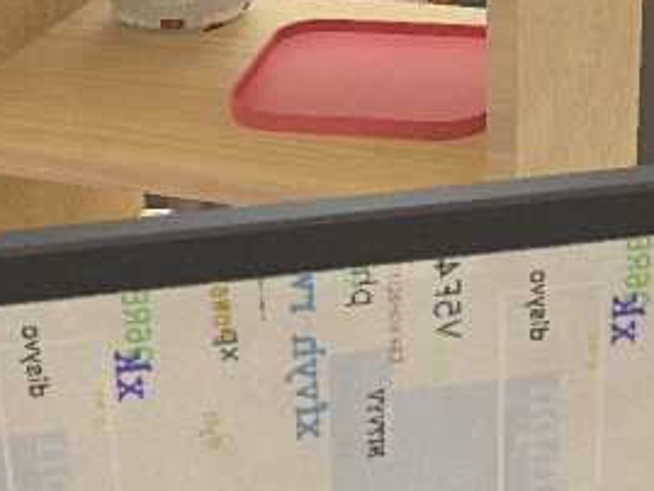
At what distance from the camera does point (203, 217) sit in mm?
287

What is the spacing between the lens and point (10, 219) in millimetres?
1112

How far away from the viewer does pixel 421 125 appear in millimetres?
954

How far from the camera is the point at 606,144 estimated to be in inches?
41.35
